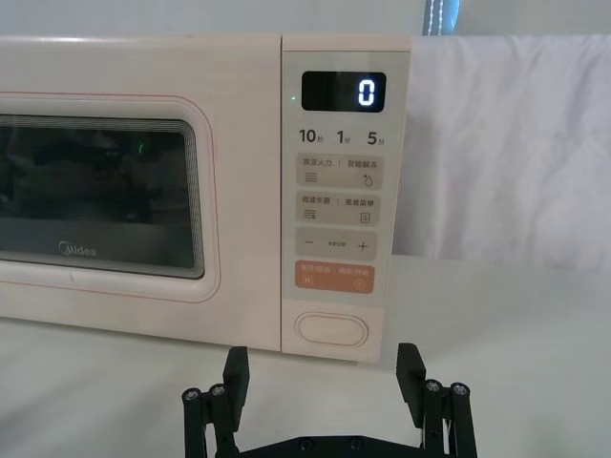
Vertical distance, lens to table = 219mm.
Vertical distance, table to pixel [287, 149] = 181mm.
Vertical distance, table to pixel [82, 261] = 77mm.
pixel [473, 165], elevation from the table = 119mm.
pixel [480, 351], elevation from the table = 0mm.
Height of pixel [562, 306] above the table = 0mm.
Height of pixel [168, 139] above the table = 182mm.
